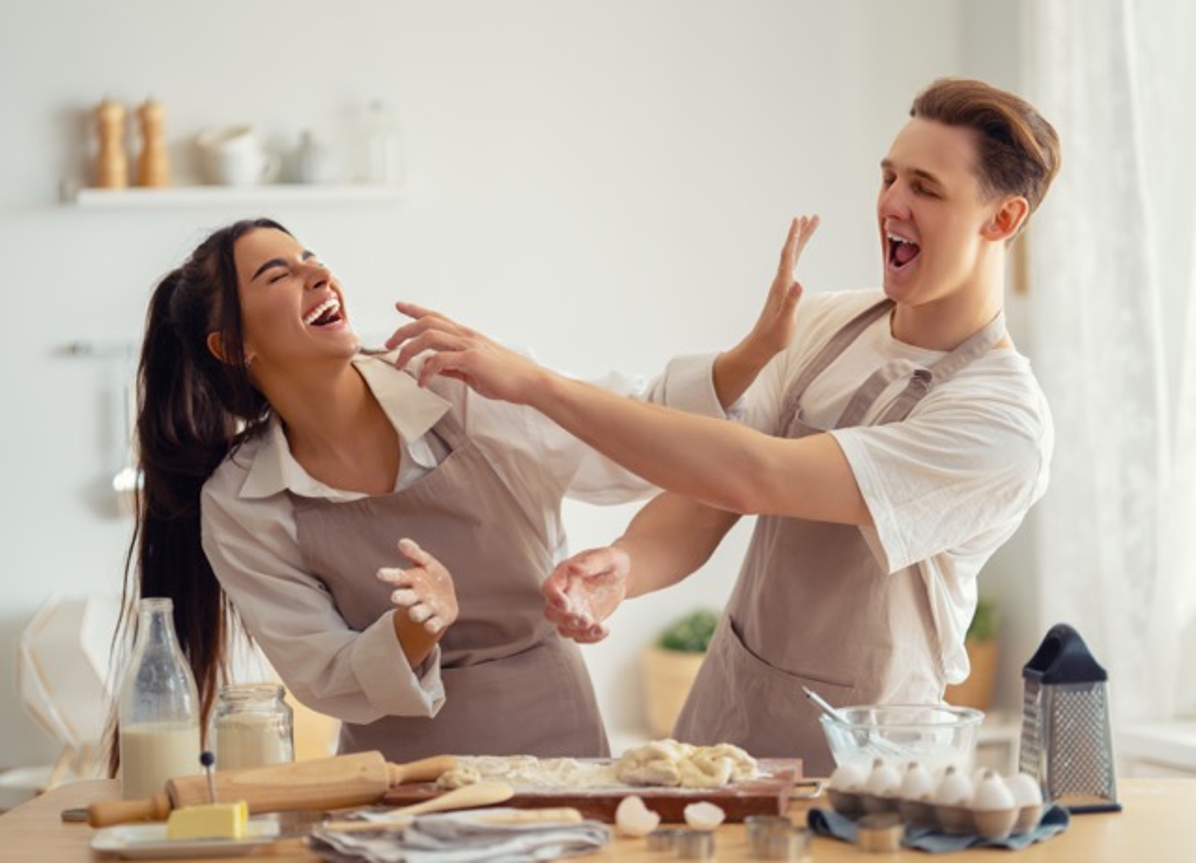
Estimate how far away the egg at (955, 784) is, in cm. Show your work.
Opposite edges: (934, 789), (973, 789)
Physical size ≈ 4.3 cm
Apparent size = 973 − 934 = 39 px
Focal length ≈ 2540 px
Distance = focal length × physical size ÷ apparent size = 2540 × 4.3 ÷ 39 = 280.1 cm
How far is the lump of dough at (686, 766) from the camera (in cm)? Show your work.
Opposite edges: (612, 763), (759, 769)
Physical size ≈ 17.2 cm
Apparent size = √((759 − 612)² + (769 − 763)²) = 147 px
Distance = focal length × physical size ÷ apparent size = 2540 × 17.2 ÷ 147 = 297.2 cm
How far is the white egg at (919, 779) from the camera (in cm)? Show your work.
Opposite edges: (917, 762), (917, 801)
Physical size ≈ 4.3 cm
Apparent size = 801 − 762 = 39 px
Distance = focal length × physical size ÷ apparent size = 2540 × 4.3 ÷ 39 = 280.1 cm
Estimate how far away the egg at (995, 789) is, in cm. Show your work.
Opposite edges: (969, 803), (1016, 803)
Physical size ≈ 5.1 cm
Apparent size = 1016 − 969 = 47 px
Distance = focal length × physical size ÷ apparent size = 2540 × 5.1 ÷ 47 = 275.6 cm
